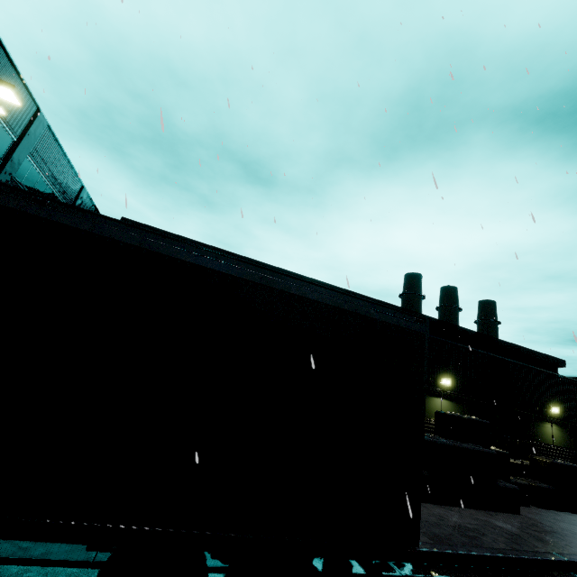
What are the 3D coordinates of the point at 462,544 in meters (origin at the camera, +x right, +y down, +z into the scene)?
(3.92, 5.74, 6.48)

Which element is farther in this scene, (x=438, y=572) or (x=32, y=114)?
(x=32, y=114)

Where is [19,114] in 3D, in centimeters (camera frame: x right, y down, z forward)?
(-1503, -969, 1611)

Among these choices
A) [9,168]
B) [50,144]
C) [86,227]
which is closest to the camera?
[86,227]

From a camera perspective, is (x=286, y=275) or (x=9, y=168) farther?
(x=9, y=168)

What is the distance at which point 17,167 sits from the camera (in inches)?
662

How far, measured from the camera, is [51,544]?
13.1 ft

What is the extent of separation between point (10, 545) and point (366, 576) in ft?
17.5

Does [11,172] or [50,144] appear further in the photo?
[50,144]

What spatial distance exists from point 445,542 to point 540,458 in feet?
33.6

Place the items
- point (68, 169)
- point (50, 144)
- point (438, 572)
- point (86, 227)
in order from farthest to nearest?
point (68, 169) > point (50, 144) > point (438, 572) > point (86, 227)

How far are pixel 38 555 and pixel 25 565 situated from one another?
0.13m

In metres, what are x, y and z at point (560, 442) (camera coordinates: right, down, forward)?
(15.63, 8.84, 16.59)

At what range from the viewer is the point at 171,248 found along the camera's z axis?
10.7 ft

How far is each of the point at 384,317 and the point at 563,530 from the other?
11.7m

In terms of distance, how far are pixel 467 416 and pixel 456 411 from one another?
12.3ft

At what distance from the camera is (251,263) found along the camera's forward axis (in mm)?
3529

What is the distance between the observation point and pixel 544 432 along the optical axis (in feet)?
53.8

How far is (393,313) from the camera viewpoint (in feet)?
13.4

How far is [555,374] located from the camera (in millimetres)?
17328

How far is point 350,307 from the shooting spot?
381 cm

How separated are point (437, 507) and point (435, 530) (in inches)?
91.3

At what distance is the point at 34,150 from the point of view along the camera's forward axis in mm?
18031
